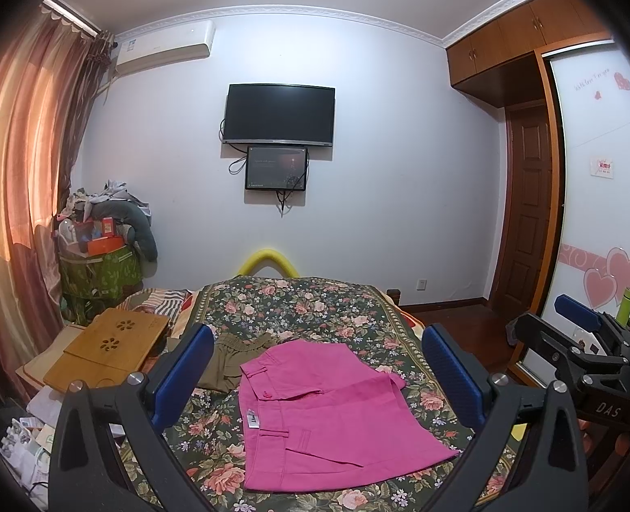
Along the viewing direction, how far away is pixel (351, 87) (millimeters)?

1537 mm

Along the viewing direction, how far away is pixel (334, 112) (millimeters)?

1506 mm

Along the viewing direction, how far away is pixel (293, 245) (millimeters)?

1776 mm

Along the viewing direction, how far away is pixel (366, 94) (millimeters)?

1562 mm

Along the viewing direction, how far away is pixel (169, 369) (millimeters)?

74 mm

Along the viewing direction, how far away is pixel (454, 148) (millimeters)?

1765 mm

